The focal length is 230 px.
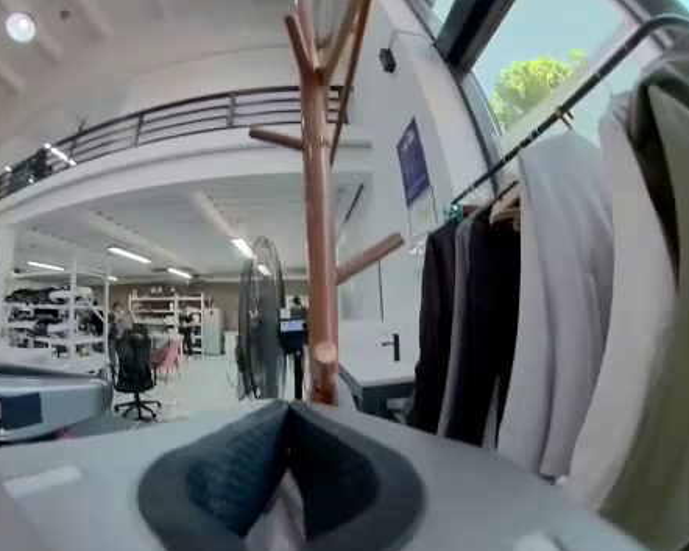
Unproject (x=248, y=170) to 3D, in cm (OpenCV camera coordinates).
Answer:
(-82.9, -96.0, 191.1)

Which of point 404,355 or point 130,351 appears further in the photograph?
point 130,351

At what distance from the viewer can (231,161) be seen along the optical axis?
189.3 cm

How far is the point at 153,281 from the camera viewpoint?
3774mm

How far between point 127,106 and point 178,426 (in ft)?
14.098

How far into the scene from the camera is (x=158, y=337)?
330.2 cm

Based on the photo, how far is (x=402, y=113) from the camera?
53.45 inches

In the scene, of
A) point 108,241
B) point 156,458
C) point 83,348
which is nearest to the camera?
point 156,458

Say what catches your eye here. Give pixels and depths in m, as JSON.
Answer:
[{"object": "pole", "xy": [320, 247], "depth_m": 0.246}, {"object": "round-ended peg", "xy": [323, 353], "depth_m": 0.226}]

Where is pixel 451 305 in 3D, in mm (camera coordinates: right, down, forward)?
(310, 83, 677)

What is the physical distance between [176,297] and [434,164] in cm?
461.3

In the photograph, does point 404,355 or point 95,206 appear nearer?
point 404,355

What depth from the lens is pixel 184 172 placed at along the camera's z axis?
5.924 ft

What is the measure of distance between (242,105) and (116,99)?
236.8 centimetres

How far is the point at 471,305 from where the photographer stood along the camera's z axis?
0.574 metres

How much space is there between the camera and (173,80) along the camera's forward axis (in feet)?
7.224

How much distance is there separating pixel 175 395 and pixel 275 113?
4.257m

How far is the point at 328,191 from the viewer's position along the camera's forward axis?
260 millimetres
